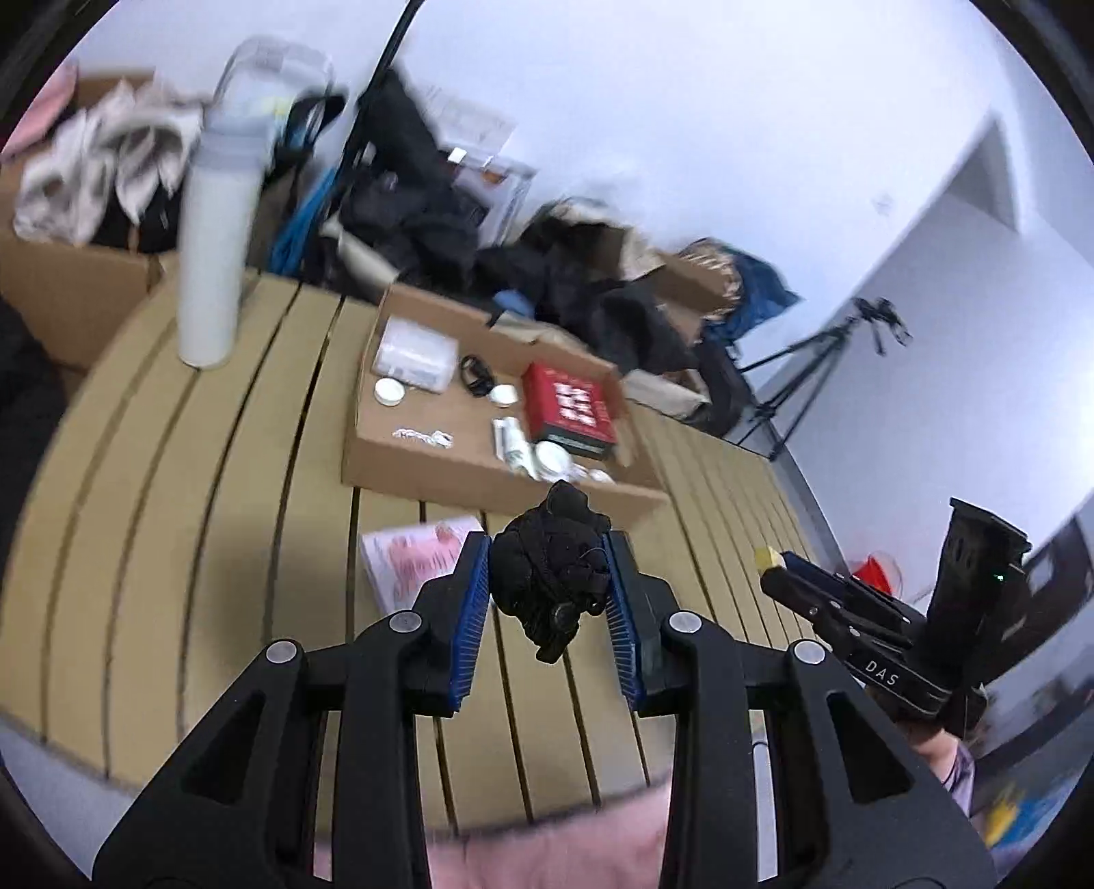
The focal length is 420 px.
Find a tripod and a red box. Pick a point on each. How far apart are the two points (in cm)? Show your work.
Tripod: pixel (833, 340), depth ≈ 109.9 cm
Red box: pixel (567, 412), depth ≈ 48.7 cm
Difference across the image ≈ 94.8 cm
Depth difference = 109.9 − 48.7 = 61.2 cm
Distance = √(difference across the image² + depth difference²) = √(94.8² + 61.2²) = 112.8 cm
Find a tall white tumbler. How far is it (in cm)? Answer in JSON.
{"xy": [230, 161], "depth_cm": 17.5}
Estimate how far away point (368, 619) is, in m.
0.257
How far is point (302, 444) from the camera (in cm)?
31.3
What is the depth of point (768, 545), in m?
0.644
